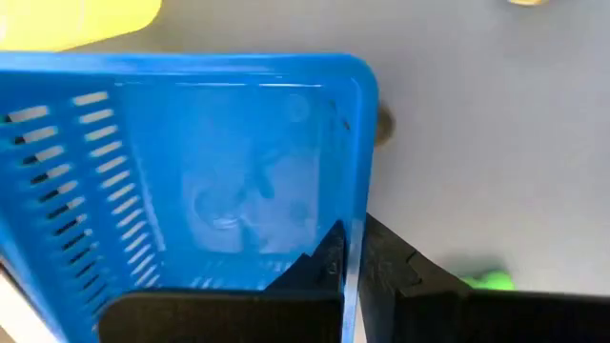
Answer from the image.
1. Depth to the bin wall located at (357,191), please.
7.5 centimeters
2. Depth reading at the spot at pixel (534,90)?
10.8 centimeters
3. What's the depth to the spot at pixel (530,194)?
12.4 centimeters
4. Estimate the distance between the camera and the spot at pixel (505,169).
12.2 centimeters
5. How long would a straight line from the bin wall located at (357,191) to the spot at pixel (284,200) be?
8.3 centimeters
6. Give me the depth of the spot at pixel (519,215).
12.8 centimeters
